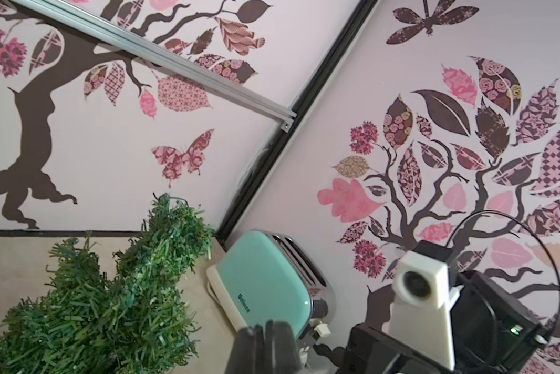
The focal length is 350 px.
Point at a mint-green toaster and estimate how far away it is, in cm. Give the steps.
Location: (266, 283)
Opposite edges: (230, 320), (313, 265)
Span in the image = √((313 - 230)² + (320 - 265)²) = 100 px
Physical span ≈ 22.6 cm
Distance = focal length × physical span / span in the image = 350 × 22.6 / 100 = 79.1 cm
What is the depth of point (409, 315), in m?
0.282
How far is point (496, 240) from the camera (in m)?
0.729
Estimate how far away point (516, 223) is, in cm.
71.1
